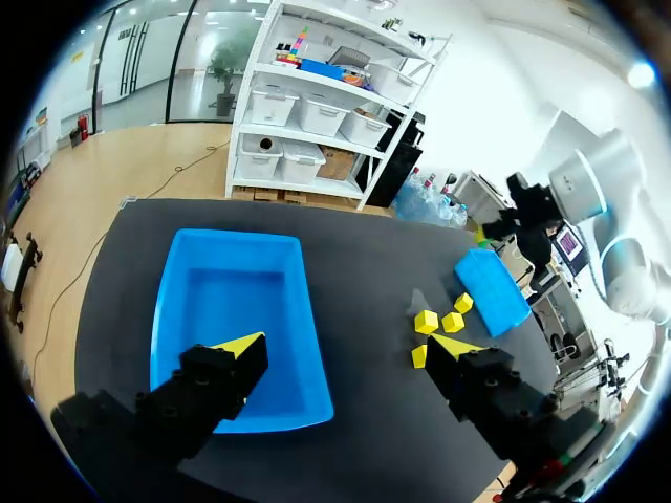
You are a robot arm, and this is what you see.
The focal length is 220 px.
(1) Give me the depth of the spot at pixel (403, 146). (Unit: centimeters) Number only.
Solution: 162.2
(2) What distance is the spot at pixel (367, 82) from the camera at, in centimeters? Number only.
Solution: 120.0
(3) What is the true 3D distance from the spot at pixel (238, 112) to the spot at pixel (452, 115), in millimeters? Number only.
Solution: 2025
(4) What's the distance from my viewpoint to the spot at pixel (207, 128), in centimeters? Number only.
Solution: 196.2
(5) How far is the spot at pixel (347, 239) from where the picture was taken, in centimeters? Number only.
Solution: 45.0
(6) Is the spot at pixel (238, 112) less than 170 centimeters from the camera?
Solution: Yep.
